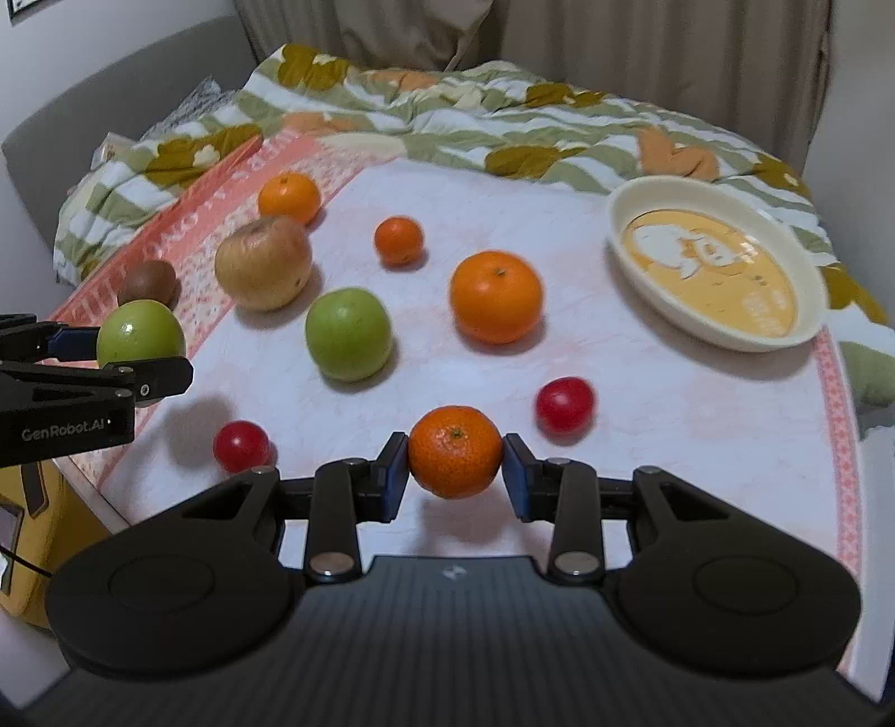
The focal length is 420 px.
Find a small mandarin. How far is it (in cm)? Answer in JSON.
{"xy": [455, 451], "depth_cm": 12.9}
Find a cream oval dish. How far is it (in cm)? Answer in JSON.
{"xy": [627, 213], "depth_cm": 32.1}
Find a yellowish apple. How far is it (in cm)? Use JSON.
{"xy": [263, 263], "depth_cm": 25.0}
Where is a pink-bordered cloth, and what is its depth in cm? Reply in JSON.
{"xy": [728, 420], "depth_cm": 21.4}
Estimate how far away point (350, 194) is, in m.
0.388
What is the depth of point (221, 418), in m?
0.234
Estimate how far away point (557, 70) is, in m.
1.198
